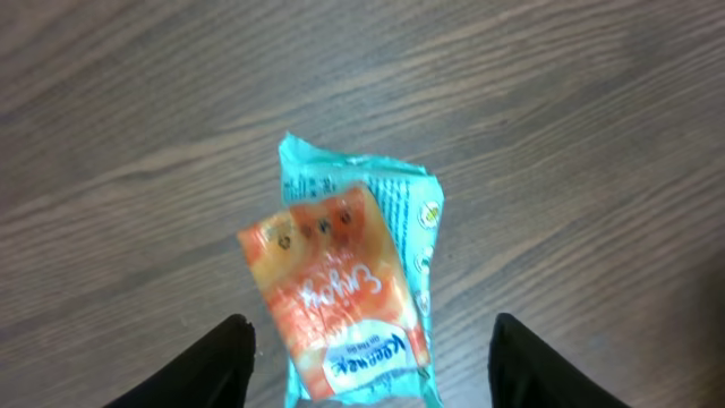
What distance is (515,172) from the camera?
27.3 cm

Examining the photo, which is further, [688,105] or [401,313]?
[688,105]

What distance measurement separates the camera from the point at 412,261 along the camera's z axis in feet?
0.51

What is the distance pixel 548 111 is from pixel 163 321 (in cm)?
32.0

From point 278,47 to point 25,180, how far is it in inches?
7.78

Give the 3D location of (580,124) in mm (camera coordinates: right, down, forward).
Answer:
(163, -61, 275)

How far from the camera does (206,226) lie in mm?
261

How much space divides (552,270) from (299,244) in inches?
8.82

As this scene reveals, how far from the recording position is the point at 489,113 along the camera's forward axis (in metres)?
0.27

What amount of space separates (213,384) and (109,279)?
0.797 feet

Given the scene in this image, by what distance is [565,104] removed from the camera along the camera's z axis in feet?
0.90

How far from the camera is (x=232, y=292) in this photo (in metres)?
0.26

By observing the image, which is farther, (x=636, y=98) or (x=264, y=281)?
(x=636, y=98)

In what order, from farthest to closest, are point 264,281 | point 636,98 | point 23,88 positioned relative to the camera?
point 636,98 > point 23,88 > point 264,281

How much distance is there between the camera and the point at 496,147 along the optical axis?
0.27 metres

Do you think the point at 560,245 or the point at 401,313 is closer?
the point at 401,313

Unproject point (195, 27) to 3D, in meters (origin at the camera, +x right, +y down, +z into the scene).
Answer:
(-0.117, -0.123, 0.254)

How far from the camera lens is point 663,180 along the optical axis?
0.28 metres

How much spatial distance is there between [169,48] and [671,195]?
388 millimetres

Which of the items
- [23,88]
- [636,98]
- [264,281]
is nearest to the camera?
[264,281]

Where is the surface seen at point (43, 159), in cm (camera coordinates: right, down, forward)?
(-22.1, -3.2, 25.2)

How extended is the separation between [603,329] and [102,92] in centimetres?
40.8

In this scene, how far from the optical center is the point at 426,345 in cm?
15.2
